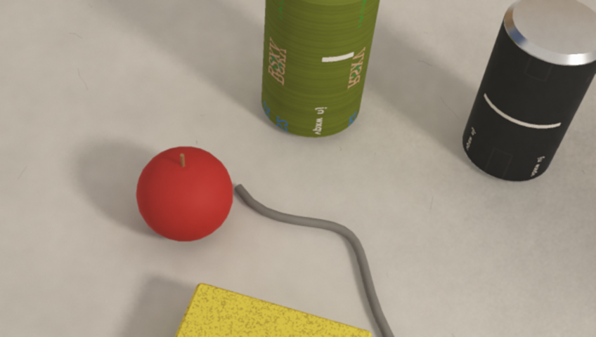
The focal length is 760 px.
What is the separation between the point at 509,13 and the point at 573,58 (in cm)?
5.1

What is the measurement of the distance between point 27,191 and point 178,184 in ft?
0.408

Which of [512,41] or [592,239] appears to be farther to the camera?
[592,239]

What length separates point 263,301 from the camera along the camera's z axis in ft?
1.443

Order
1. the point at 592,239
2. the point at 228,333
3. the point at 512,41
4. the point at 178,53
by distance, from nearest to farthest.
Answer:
the point at 228,333 → the point at 512,41 → the point at 592,239 → the point at 178,53

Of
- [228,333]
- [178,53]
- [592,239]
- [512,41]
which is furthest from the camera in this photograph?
[178,53]

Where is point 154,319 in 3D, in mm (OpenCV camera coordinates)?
(-87, 91, 462)

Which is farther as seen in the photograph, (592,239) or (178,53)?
(178,53)

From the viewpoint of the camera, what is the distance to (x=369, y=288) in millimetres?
478

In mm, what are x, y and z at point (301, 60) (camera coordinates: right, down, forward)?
(3, -71, 500)

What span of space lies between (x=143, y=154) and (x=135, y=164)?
1.1 centimetres

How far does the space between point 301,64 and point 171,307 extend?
17.7 centimetres

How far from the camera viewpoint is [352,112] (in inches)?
21.86

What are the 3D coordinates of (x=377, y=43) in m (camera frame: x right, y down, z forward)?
(0.066, -0.104, 0.635)

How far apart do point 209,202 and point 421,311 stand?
14.8 cm

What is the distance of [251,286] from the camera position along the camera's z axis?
1.576 ft

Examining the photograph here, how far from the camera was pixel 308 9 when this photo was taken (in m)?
0.467

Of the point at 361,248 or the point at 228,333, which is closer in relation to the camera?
the point at 228,333

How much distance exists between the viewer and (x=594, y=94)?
2.012ft

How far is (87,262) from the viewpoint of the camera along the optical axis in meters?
0.484

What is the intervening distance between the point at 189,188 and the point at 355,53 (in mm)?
142

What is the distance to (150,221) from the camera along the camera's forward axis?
470 millimetres

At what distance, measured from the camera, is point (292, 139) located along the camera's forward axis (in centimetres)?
56.1
